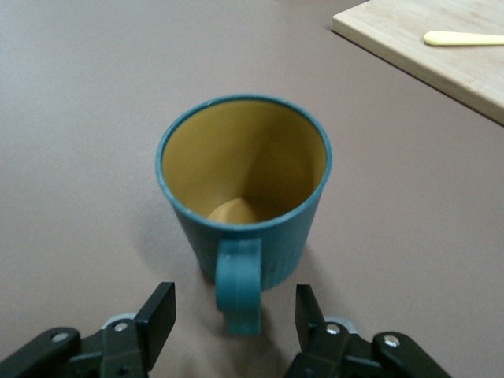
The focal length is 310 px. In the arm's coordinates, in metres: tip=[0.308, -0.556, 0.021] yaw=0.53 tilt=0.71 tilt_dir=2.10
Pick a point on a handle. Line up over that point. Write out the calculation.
Handle: at (238, 287)
Going straight down, the gripper lands at: (235, 307)
Offset right in the picture ≈ 0.005 m
Offset up in the picture ≈ -0.007 m (as if seen from straight overhead; perspective puts the point's pixel above the landing spot)
Picture right, in the arm's axes = (cos(yaw), sin(yaw)) = (cos(0.53), sin(0.53)) = (0.863, 0.506)
Picture up, in the arm's axes = (-sin(yaw), cos(yaw)) = (-0.506, 0.863)
Move = offset right × picture right + offset up × picture up = 0.005 × (0.863, 0.506) + (-0.007) × (-0.506, 0.863) = (0.008, -0.004) m
Goal = tip + move = (0.308, -0.556) + (0.008, -0.004) = (0.316, -0.560) m
Distance to move = √(0.008² + (-0.004)²) = 0.009 m
Lined up before moving (within 0.02 m)? 0.009 < 0.02, so yes
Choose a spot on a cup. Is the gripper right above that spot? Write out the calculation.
Cup: at (245, 181)
Going straight down, the gripper lands at: (235, 307)
Offset right in the picture ≈ 0.004 m
Offset up in the picture ≈ 0.090 m
Picture right, in the arm's axes = (cos(yaw), sin(yaw)) = (cos(0.53), sin(0.53)) = (0.863, 0.506)
Picture up, in the arm's axes = (-sin(yaw), cos(yaw)) = (-0.506, 0.863)
Move = offset right × picture right + offset up × picture up = 0.004 × (0.863, 0.506) + 0.090 × (-0.506, 0.863) = (-0.042, 0.080) m
Goal = tip + move = (0.308, -0.556) + (-0.042, 0.080) = (0.266, -0.476) m
Distance to move = √((-0.042)² + 0.080²) = 0.090 m
Lined up (within 0.02 m)? 0.090 ≥ 0.02, so no
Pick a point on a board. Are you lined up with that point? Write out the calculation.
Board: at (449, 67)
Going straight down, the gripper lands at: (235, 307)
Offset right in the picture ≈ 0.216 m
Offset up in the picture ≈ 0.244 m
Picture right, in the arm's axes = (cos(yaw), sin(yaw)) = (cos(0.53), sin(0.53)) = (0.863, 0.506)
Picture up, in the arm's axes = (-sin(yaw), cos(yaw)) = (-0.506, 0.863)
Move = offset right × picture right + offset up × picture up = 0.216 × (0.863, 0.506) + 0.244 × (-0.506, 0.863) = (0.063, 0.320) m
Goal = tip + move = (0.308, -0.556) + (0.063, 0.320) = (0.371, -0.236) m
Distance to move = √(0.063² + 0.320²) = 0.326 m
Lined up (within 0.02 m)? 0.326 ≥ 0.02, so no
